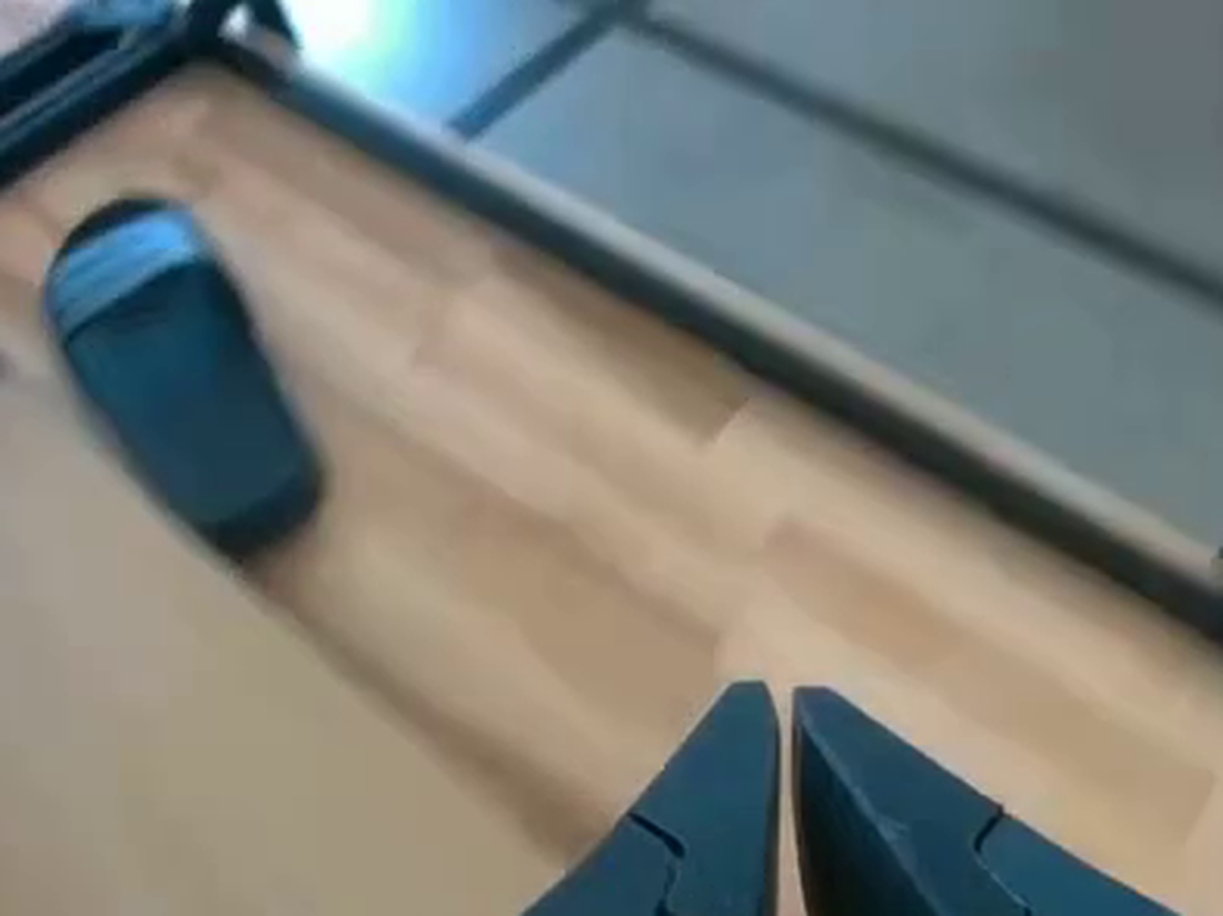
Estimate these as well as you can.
Tell me if the black slide at (x=144, y=308) would slide into a 3.3 centimetres opening without touching the sides. Yes or no? No
Need depth of the black slide at (x=144, y=308) from the camera. Give it in cm. Spell it out. Fifty centimetres
